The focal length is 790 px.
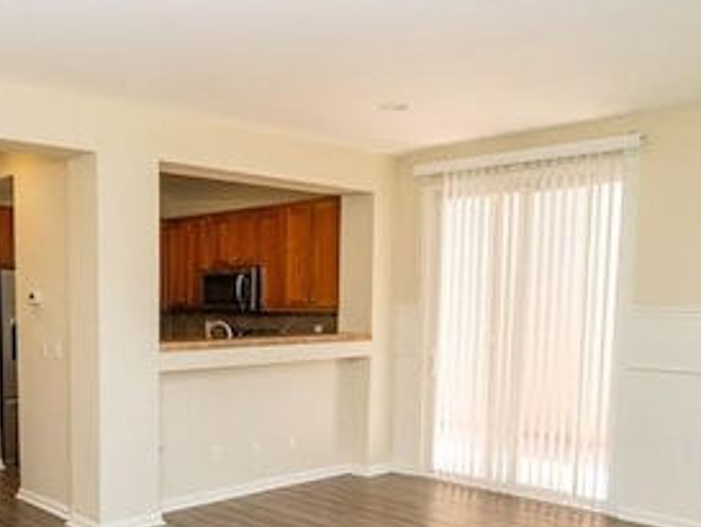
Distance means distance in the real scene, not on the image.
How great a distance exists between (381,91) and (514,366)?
2.37m

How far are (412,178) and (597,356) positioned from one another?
6.45 ft

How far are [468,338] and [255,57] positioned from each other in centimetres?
314

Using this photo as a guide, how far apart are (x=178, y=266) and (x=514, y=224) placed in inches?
147

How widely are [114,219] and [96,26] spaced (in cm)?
152

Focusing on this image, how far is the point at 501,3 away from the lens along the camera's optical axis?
3.38 m

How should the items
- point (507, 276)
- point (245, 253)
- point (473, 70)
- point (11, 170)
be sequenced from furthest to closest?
point (245, 253) → point (507, 276) → point (11, 170) → point (473, 70)

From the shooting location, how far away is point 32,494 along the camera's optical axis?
5.06m

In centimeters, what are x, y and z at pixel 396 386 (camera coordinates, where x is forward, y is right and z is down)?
(671, 35, 103)

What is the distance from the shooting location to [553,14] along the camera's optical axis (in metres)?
3.56

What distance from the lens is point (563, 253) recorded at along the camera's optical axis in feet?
19.3

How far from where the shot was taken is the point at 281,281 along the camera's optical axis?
7372mm

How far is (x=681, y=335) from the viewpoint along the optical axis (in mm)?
5440

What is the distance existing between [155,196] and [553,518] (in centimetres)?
331

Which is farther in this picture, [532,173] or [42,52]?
[532,173]

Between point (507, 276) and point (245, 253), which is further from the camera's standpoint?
point (245, 253)

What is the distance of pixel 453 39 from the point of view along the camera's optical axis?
380cm

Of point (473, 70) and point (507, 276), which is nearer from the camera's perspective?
point (473, 70)

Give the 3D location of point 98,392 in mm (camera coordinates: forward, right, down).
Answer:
(4519, -1497, 757)

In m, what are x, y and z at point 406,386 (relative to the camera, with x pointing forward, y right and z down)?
(6.66, 0.42, 1.02)

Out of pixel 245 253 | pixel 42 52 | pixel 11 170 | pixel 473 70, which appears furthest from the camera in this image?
pixel 245 253

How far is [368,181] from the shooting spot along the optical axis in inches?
257

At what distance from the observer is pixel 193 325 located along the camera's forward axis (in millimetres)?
8122
